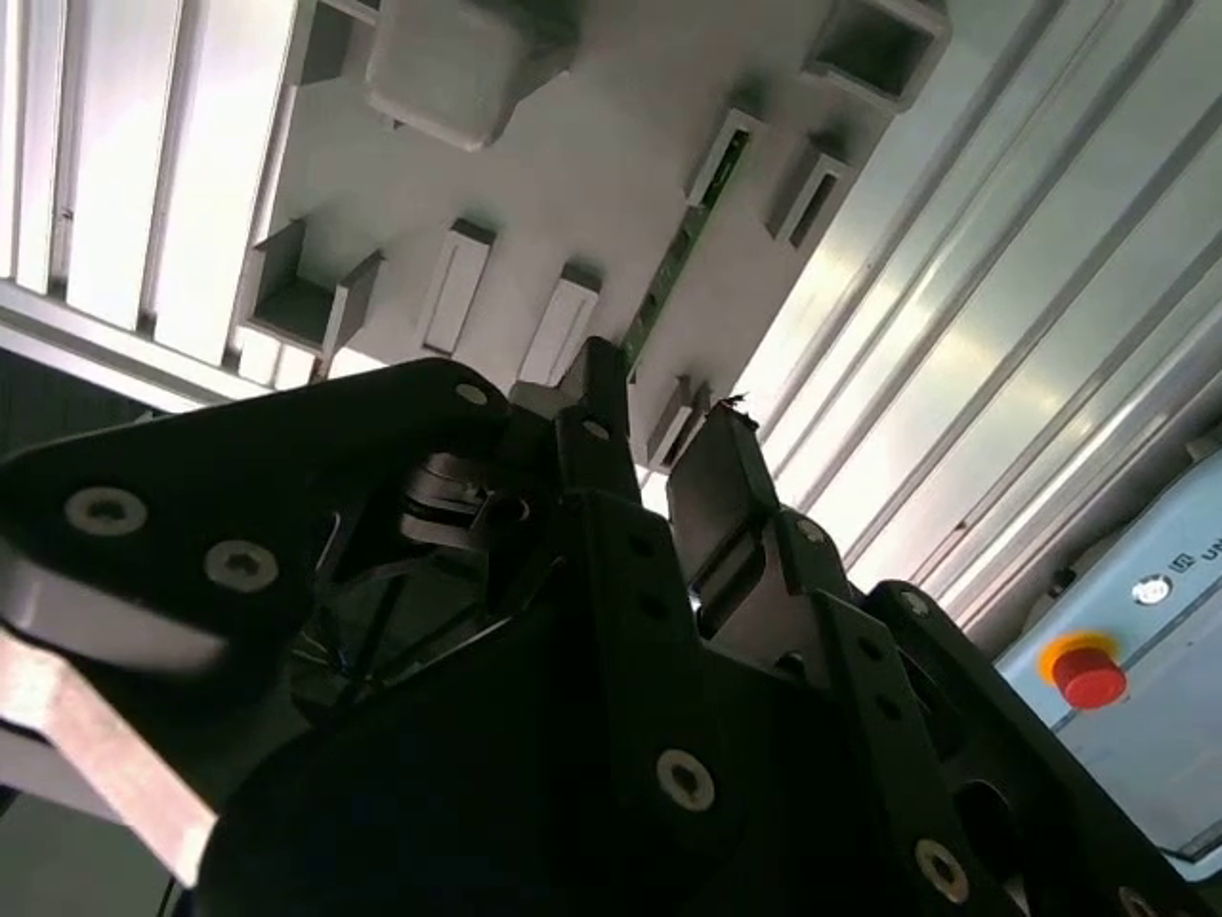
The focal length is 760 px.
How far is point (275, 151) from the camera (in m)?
0.30
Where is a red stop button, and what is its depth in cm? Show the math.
Position in the image: (1089, 679)
Edges: (1063, 653), (1111, 702)
Span in pixels = √((1111 - 1063)² + (702 - 653)²) = 69 px
Actual span ≈ 3.0 cm
Distance = focal length × actual span / span in pixels = 760 × 3.0 / 69 = 33.0 cm
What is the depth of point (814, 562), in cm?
11.5
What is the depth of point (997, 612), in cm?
40.6
